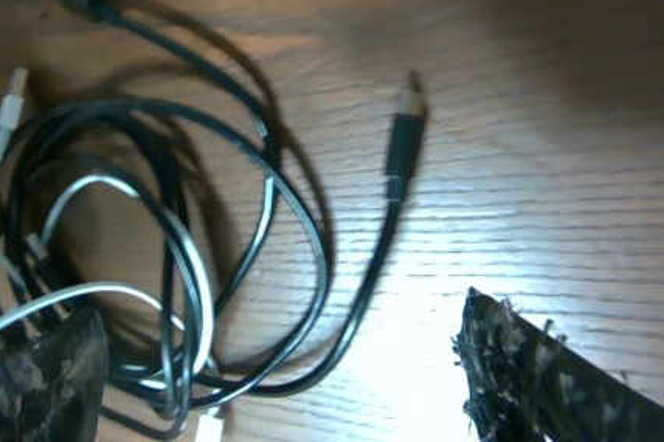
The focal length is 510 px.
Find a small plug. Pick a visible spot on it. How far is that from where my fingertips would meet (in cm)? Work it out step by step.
Where the fingertips would meet: pixel (268, 358), depth: about 9.5 cm
Small plug: pixel (410, 112), depth: about 14.7 cm
Ahead = object depth - fingertip depth = 14.7 - 9.5 = 5.2 cm
Right of the fingertips: about 4.1 cm
Down from the fingertips: about -5.3 cm
Straight-line distance = sqrt(ahead^2 + right^2 + down^2) = sqrt(5.2^2 + 4.1^2 + (-5.3)^2) = 8.5 cm
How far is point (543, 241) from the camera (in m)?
0.14
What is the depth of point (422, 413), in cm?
17.0
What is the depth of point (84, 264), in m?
0.23
